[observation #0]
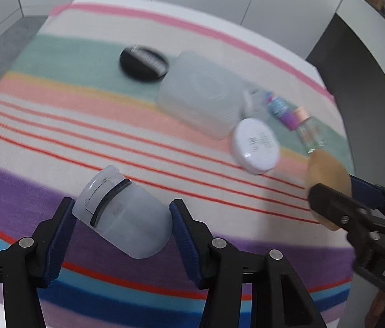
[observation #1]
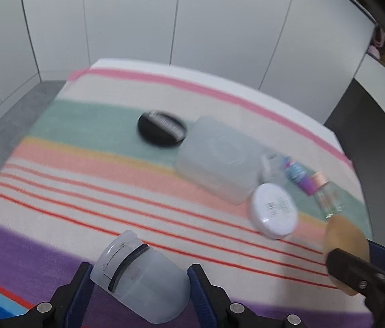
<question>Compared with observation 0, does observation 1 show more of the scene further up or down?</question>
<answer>Up.</answer>
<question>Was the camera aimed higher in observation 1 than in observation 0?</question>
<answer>Yes.</answer>
